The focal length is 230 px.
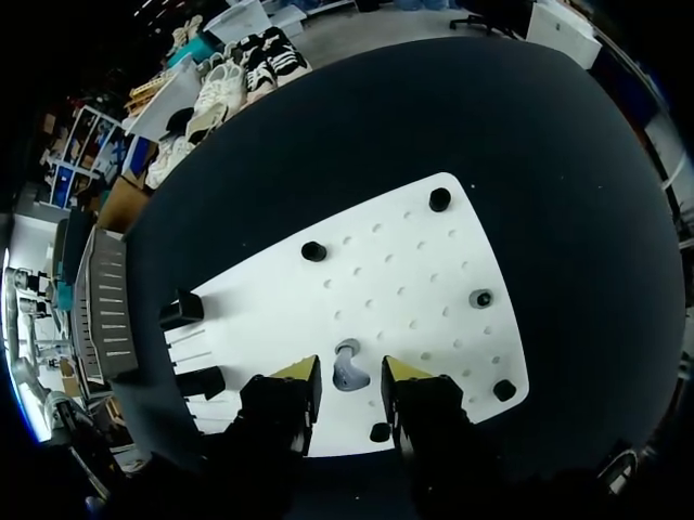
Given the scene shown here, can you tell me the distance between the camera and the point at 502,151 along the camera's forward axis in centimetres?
12.5

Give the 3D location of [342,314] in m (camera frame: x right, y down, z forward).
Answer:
(-0.006, 0.025, 0.134)

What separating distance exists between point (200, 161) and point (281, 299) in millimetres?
207

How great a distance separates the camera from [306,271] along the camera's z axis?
0.143m

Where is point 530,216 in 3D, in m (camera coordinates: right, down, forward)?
(0.121, -0.038, 0.117)

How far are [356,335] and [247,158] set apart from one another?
0.182 metres

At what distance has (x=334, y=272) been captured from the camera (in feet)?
0.453

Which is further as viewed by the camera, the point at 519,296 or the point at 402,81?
the point at 402,81

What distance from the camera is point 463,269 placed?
0.393ft

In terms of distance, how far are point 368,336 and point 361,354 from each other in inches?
0.48

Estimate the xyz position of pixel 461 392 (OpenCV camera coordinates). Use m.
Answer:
(0.044, 0.048, 0.074)

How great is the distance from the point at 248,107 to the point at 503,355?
330mm

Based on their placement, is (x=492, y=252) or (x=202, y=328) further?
(x=202, y=328)

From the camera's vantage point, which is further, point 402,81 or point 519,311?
point 402,81

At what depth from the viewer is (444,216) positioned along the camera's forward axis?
12.5cm

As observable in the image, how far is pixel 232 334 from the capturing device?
0.154 meters

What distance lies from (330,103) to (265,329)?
19.6cm

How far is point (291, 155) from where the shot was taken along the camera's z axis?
0.166 meters

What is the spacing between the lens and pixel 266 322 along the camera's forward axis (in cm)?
14.7

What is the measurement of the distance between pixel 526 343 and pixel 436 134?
158 millimetres

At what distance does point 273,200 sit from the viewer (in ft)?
0.541
